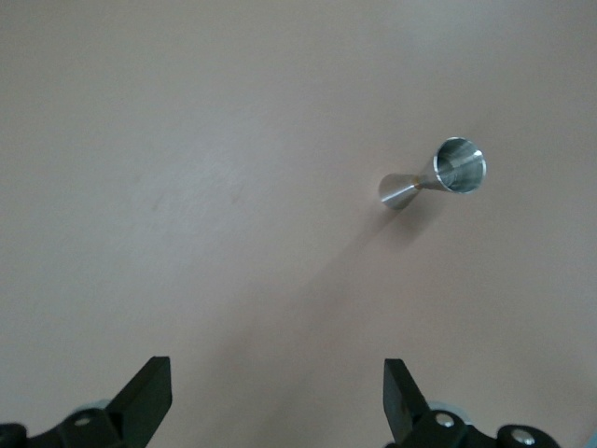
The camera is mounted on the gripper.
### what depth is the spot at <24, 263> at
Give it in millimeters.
312

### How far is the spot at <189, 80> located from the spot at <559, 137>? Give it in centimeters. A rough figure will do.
46

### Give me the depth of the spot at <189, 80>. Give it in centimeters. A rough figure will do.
36

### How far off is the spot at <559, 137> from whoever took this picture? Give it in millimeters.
469

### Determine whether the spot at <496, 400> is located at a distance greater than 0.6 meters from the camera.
no

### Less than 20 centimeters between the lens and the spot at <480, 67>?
no

